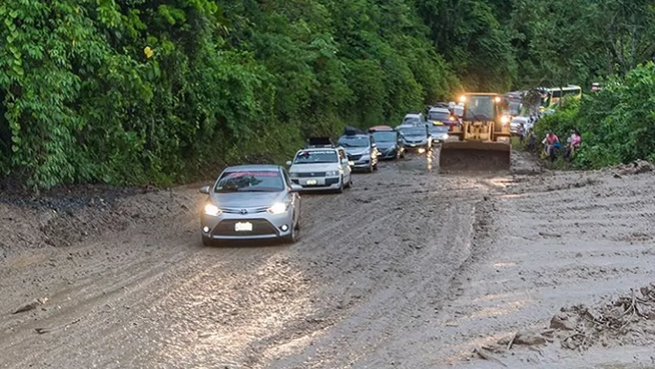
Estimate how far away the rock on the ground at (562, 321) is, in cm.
886.7
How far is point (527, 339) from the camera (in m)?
8.398
